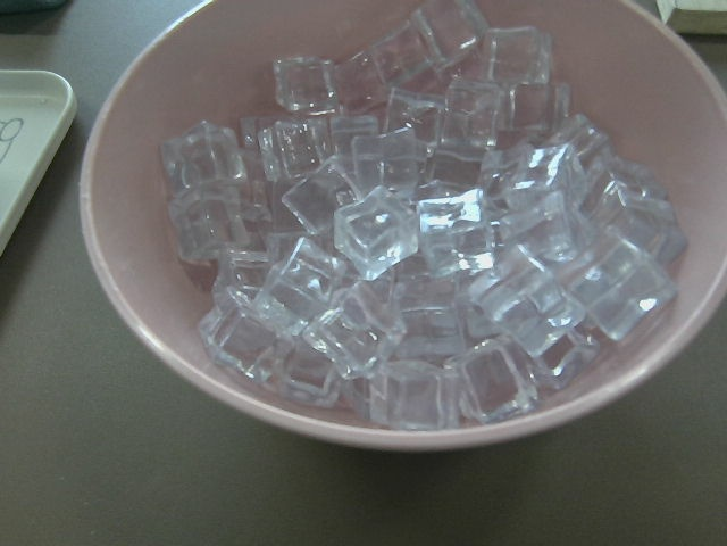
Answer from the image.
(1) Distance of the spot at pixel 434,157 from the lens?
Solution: 223 mm
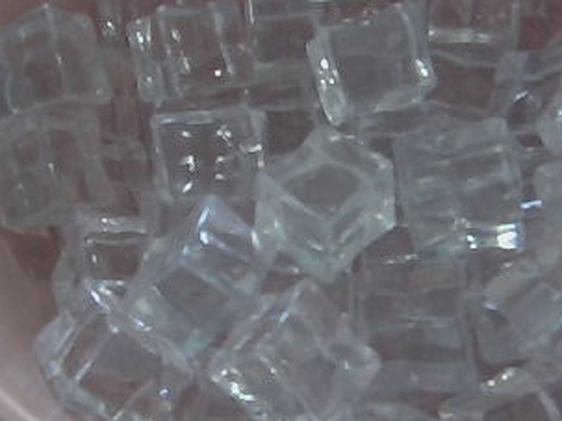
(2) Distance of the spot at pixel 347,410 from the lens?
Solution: 171 mm
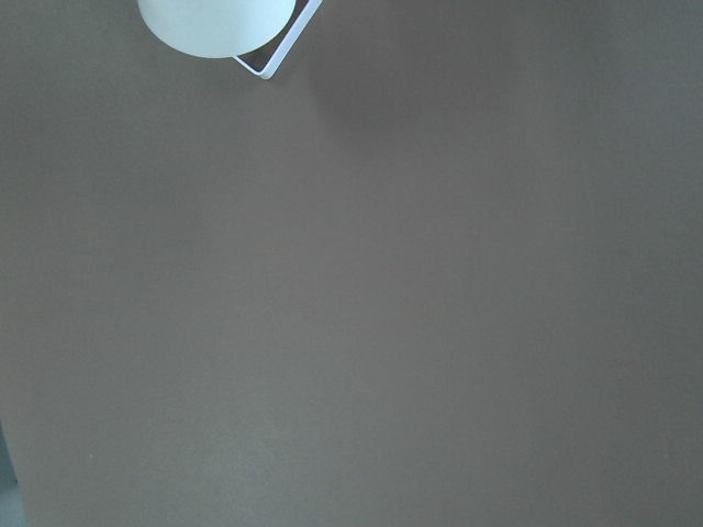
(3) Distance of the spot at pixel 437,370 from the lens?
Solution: 317 mm
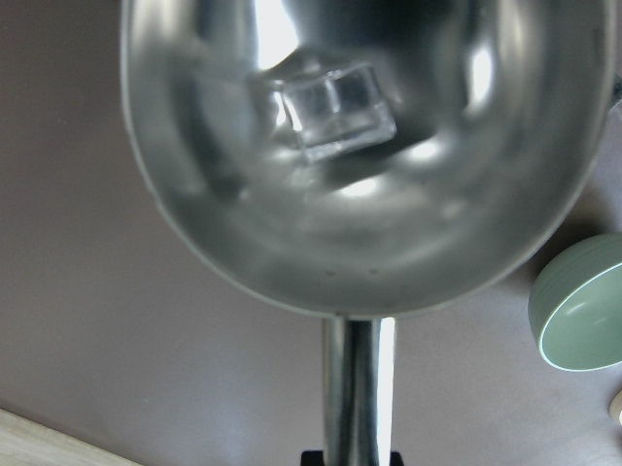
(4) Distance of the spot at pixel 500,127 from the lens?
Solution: 139 mm
